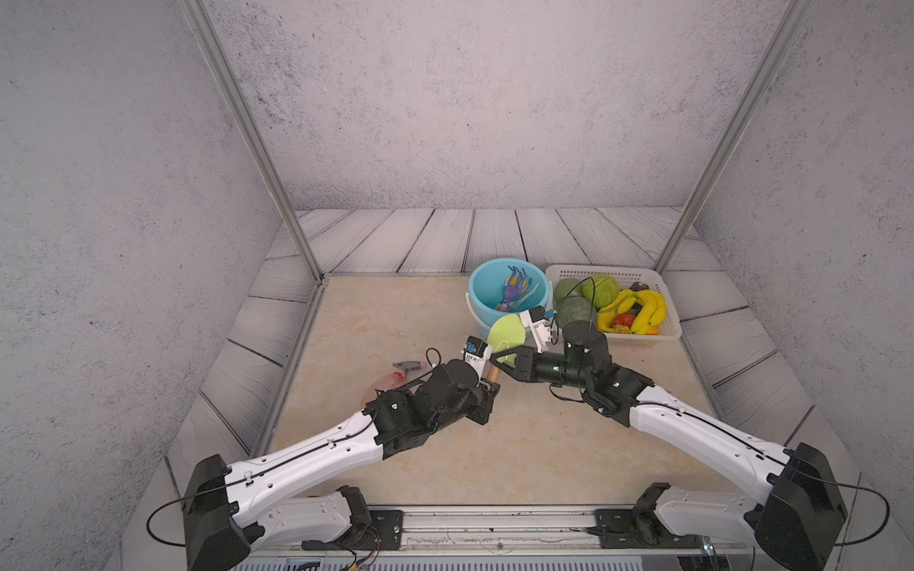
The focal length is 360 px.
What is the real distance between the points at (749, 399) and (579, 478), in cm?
46.7
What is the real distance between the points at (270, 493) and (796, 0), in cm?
123.3
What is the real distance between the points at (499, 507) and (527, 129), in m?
0.896
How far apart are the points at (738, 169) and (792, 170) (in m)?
0.161
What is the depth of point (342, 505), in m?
0.631
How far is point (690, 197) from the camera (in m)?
1.042
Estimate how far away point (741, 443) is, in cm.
45.5
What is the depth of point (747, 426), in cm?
87.8
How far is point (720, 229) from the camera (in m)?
0.970
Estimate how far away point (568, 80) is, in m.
0.827
